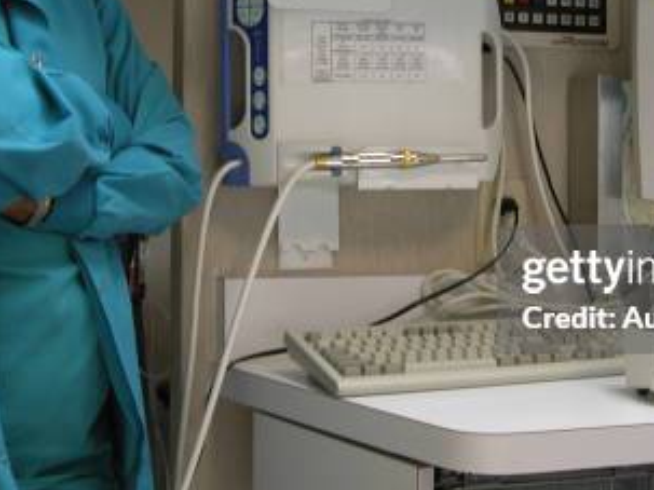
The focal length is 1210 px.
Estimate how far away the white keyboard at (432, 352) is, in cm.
136.4
